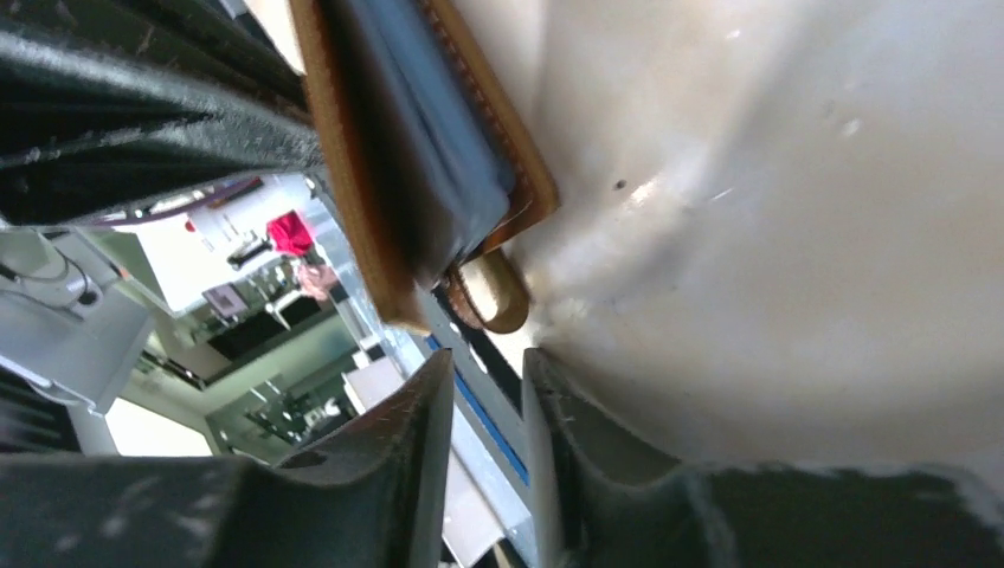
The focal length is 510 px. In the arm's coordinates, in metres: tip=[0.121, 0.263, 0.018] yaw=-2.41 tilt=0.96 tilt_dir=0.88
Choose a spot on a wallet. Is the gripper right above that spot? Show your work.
Wallet: pixel (444, 188)
Spot straight below the gripper: (517, 340)
Error right in the image ~ -0.004 m
Error up in the image ~ 0.070 m
Image right, in the arm's axes = (cos(yaw), sin(yaw)) = (cos(-2.41), sin(-2.41)) = (-0.744, -0.668)
Image up, in the arm's axes = (-sin(yaw), cos(yaw)) = (0.668, -0.744)
Move = error right * image right + error up * image up = -0.004 * (-0.744, -0.668) + 0.070 * (0.668, -0.744) = (0.050, -0.049) m
New position = tip + move = (0.121, 0.263) + (0.050, -0.049) = (0.171, 0.214) m
Length of the move = sqrt(0.050**2 + (-0.049)**2) = 0.070 m
Lined up (within 0.02 m)? 0.070 >= 0.02, so no
